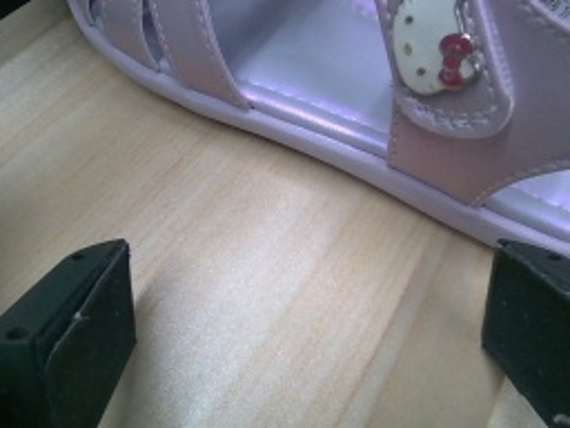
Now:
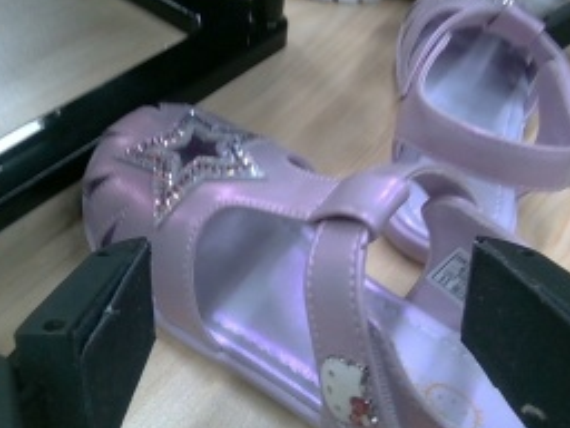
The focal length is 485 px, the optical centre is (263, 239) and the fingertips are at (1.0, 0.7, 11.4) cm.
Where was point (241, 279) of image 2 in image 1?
[268, 37]
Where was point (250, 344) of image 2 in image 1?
[289, 98]
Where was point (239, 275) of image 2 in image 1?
[265, 32]
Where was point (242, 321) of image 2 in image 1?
[275, 76]
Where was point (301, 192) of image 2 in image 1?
out of view
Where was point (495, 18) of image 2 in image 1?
out of view
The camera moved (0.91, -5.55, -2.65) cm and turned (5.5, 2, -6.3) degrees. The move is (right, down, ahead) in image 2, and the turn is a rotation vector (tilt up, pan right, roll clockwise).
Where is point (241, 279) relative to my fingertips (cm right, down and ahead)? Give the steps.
In image 1: (268, 37)
Lens distortion: small
Without the rotation = (268, 37) rotated by (-5.5, -2, 6.3) degrees = (270, 90)
Parallax in y = 90 - 279 = -189 px
Pixels from centre = 90 - 239 = -149 px
Depth = (focal length · move down - pixels from centre · move ahead) / parallax = (485 · (-5.55) - (-149) · (-2.65)) / (-189) = (-2691.75 - 394.85) / (-189) = -3086.6 / (-189) = 16.3 cm
Right of the camera = (x - centre x) · depth / focal length = (241 - 263) · 16.3 / 485 = -0.7 cm
Down from the camera = (y - centre y) · depth / focal length = (279 - 239) · 16.3 / 485 = 1.3 cm
From the fingertips = (right, down, depth) - fingertips = (-0.7, 1.3, 16.3) - (1.0, 0.7, 11.4) = (-1.7, 0.6, 4.9) cm
Between the fingers? no
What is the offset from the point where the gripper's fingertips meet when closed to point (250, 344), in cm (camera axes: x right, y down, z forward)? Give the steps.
In image 1: (289, 98)
Lens distortion: small
Without the rotation = (289, 98) rotated by (-5.5, -2, 6.3) degrees = (284, 150)
Parallax in y = 150 - 344 = -194 px
Pixels from centre = 150 - 239 = -89 px
Depth = (focal length · move down - pixels from centre · move ahead) / parallax = (485 · (-5.55) - (-89) · (-2.65)) / (-194) = (-2691.75 - 235.85) / (-194) = -2927.6 / (-194) = 15.1 cm
Right of the camera = (x - centre x) · depth / focal length = (250 - 263) · 15.1 / 485 = -0.4 cm
Down from the camera = (y - centre y) · depth / focal length = (344 - 239) · 15.1 / 485 = 3.3 cm
From the fingertips = (right, down, depth) - fingertips = (-0.4, 3.3, 15.1) - (1.0, 0.7, 11.4) = (-1.4, 2.6, 3.7) cm
Between the fingers? no
